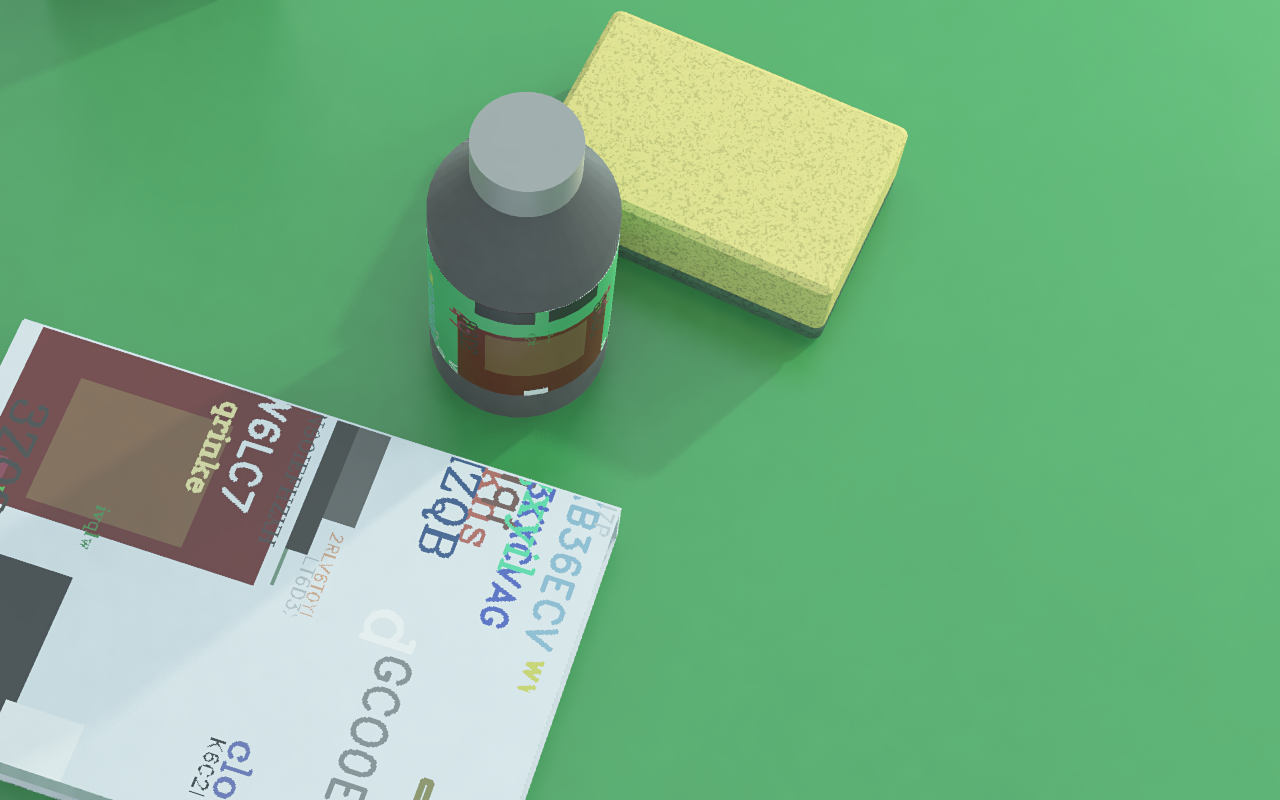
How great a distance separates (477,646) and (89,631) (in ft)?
0.343

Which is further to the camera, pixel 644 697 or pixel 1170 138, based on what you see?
pixel 1170 138

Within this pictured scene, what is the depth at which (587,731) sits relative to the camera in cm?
68.7

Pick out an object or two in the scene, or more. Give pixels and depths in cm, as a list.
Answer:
- sponge (733,172): 73.1 cm

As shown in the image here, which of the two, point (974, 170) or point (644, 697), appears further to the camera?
point (974, 170)

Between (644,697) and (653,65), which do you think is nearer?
(644,697)

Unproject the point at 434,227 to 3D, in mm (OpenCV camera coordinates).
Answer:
(-55, -46, 662)

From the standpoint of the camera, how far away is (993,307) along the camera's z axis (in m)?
0.753

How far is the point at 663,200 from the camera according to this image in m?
0.725

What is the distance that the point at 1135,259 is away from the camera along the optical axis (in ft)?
2.503

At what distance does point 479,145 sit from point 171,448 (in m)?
0.133

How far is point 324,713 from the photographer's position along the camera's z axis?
66.3 centimetres

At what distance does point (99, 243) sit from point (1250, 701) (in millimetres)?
362

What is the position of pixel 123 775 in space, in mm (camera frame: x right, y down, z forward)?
(-136, 99, 652)

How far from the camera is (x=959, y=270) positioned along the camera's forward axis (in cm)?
75.7

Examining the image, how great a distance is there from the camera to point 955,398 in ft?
2.423

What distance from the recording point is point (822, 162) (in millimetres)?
735

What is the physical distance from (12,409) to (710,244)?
204 mm
